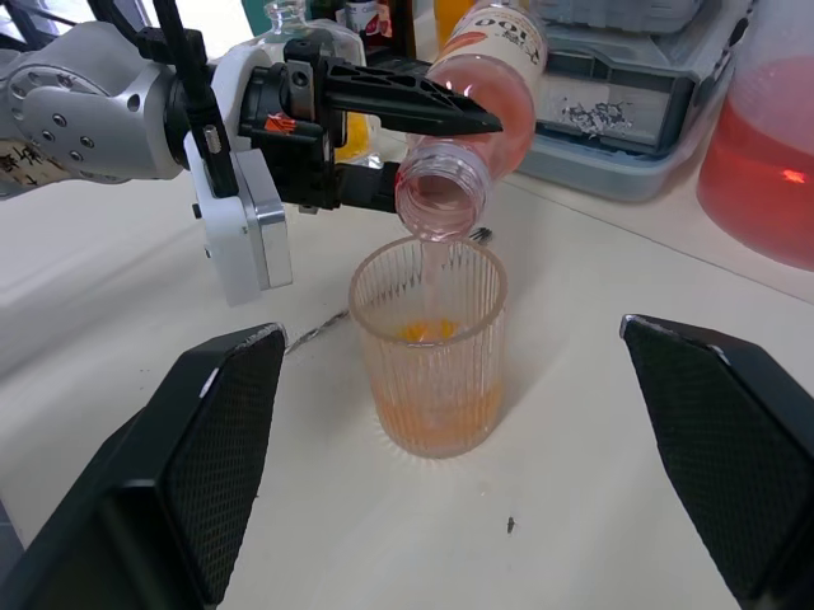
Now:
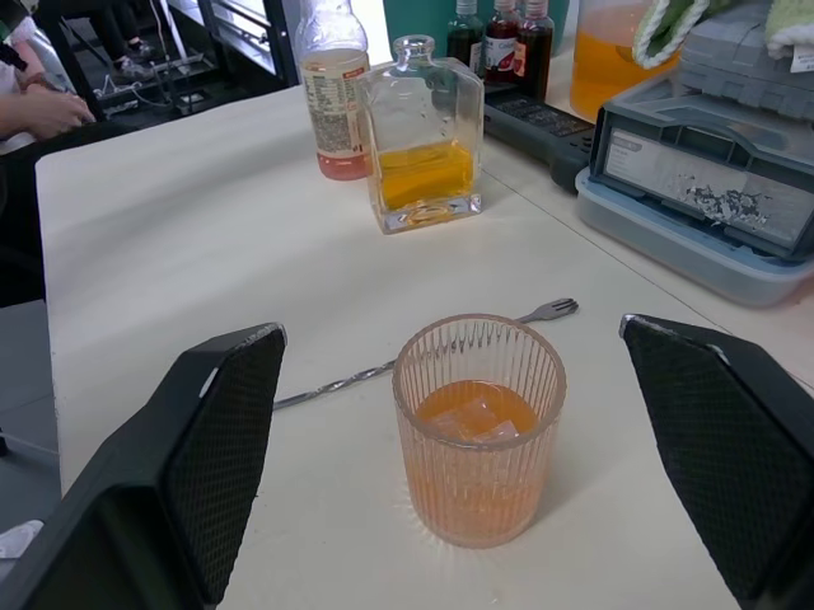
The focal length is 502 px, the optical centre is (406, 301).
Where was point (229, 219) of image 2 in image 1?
[125, 222]
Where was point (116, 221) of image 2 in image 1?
out of view
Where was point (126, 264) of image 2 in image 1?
[18, 289]
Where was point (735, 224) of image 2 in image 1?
[608, 133]
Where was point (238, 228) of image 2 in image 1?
[137, 228]
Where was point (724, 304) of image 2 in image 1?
[613, 206]
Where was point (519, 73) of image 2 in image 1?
[387, 34]
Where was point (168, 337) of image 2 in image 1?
[91, 349]
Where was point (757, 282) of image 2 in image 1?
[636, 179]
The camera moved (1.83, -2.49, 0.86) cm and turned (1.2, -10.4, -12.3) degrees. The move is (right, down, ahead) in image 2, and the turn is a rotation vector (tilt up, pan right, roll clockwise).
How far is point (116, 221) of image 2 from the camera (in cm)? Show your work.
In image 1: out of view, so can't triangulate
Depth ≈ 45.6 cm
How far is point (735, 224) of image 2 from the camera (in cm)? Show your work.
In image 1: (608, 133)
Lens distortion: small
With the camera's turn undone = (608, 133) rotated by (-1.2, 10.4, 12.3) degrees = (756, 189)
Disparity in y = 189 - 224 = -35 px
Pixels from centre = 189 - 301 = -112 px
Depth = (focal length · move down - pixels from centre · move ahead) / disparity = (502 · (-2.49) - (-112) · 0.86) / (-35) = (-1249.98 - (-96.32)) / (-35) = -1153.66 / (-35) = 33.0 cm
